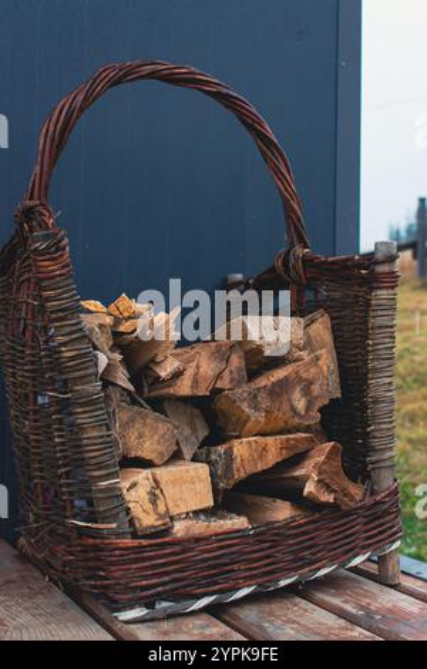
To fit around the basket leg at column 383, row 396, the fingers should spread 0.1 ft.
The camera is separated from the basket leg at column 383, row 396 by 6.4 ft.
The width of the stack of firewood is 1.1 ft.
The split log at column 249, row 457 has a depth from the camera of 6.0 ft.
